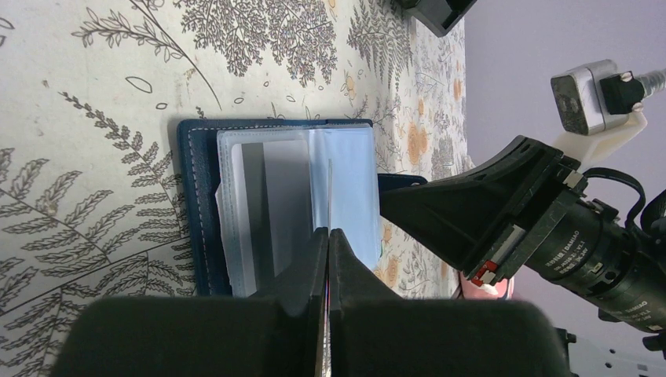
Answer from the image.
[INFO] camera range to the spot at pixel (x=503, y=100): 69 centimetres
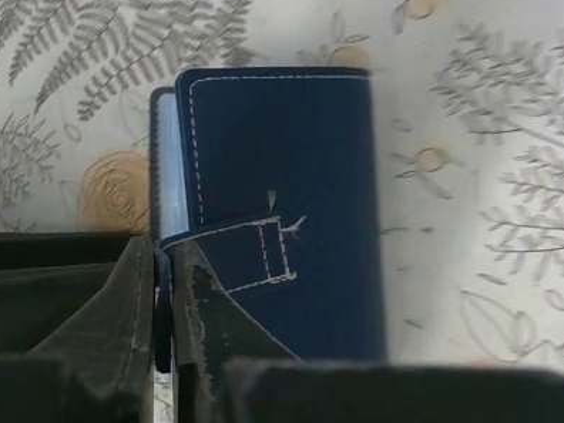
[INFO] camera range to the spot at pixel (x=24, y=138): 24 centimetres
